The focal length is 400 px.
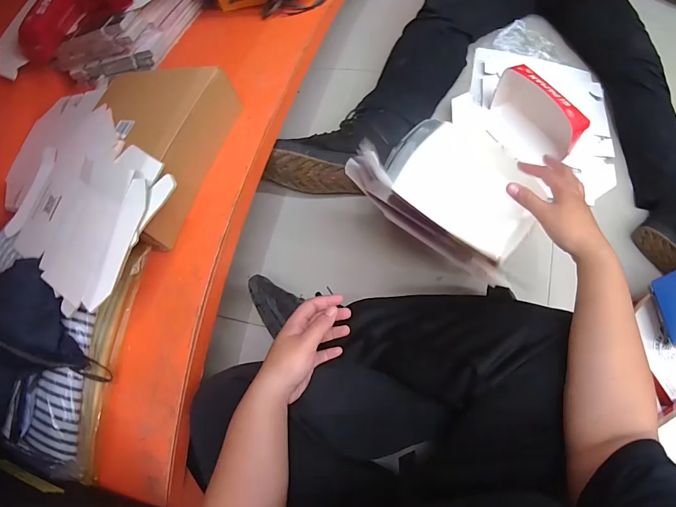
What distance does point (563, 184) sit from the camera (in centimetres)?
36.3

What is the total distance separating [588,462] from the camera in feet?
0.841

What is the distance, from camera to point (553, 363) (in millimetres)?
363

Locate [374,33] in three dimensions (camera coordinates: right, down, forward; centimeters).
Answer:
(7.1, -55.3, 87.2)

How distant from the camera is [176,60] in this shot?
2.312 feet

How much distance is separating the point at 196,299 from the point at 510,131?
63.7cm

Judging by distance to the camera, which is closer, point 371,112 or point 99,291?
point 99,291

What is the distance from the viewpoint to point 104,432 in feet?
1.478

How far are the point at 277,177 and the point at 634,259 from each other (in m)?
0.679

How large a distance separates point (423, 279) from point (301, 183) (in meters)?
0.268

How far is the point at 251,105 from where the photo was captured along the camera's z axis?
59.9cm

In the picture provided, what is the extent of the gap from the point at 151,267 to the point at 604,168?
82.5 cm

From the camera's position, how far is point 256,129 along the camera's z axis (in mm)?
575

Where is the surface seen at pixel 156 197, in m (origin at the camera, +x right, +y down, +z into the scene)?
(-0.217, -0.070, 0.430)

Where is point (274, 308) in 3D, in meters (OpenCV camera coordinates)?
(-0.094, 0.079, 0.571)

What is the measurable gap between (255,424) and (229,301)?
0.350 meters

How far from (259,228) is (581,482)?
64.0 centimetres

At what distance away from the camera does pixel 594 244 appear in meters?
0.322

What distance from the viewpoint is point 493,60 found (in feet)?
2.581
